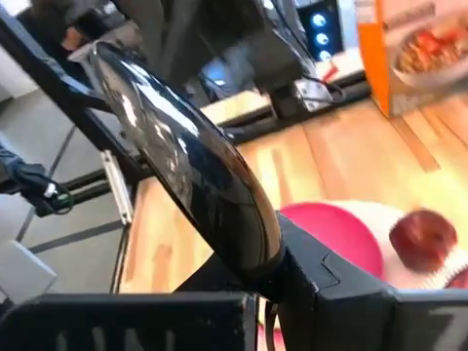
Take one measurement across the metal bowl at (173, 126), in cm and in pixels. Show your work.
Real size ≈ 2.0 cm
Opposite edges: (158, 177), (220, 130)
Apparent size = √((220 − 158)² + (177 − 130)²) = 78 px
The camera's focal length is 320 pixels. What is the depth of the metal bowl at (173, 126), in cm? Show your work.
Depth = focal length × real size ÷ apparent size = 320 × 2.0 ÷ 78 = 8.2 cm
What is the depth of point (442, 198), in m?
0.43
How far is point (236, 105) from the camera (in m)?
0.74
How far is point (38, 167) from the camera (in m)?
0.70
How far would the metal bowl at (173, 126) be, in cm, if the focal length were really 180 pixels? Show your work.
Depth = focal length × real size ÷ apparent size = 180 × 2.0 ÷ 78 = 4.6 cm
